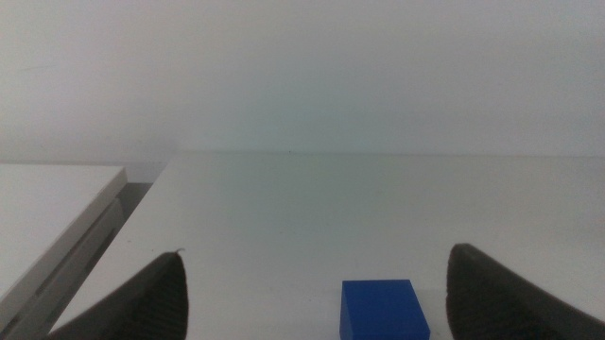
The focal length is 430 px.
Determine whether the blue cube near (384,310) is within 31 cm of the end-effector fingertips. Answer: yes
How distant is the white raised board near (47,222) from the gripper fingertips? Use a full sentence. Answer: The separation between the fingertips and the white raised board near (47,222) measures 447 mm.
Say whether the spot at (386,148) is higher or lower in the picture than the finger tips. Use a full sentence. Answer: The spot at (386,148) is higher in the picture.
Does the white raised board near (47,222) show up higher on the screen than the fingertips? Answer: Yes.
